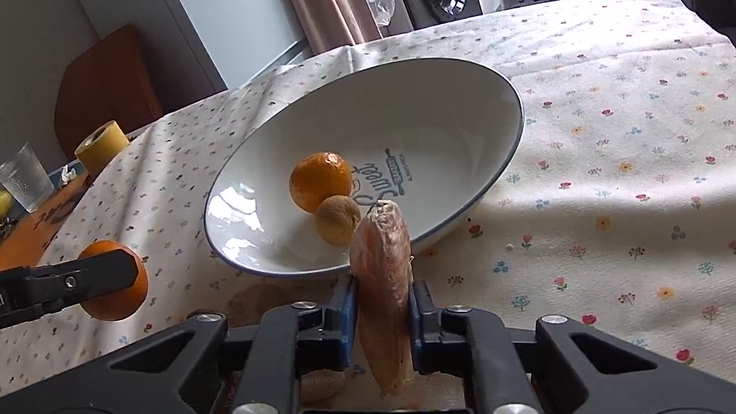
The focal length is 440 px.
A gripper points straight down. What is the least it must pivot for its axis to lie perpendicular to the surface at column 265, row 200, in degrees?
32
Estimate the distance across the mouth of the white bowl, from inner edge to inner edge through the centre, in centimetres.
19.3
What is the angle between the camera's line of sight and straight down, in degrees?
53
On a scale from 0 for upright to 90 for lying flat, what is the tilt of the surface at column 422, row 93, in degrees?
54
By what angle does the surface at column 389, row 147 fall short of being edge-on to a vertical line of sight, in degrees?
87
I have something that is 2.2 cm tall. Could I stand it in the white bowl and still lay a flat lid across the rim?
yes
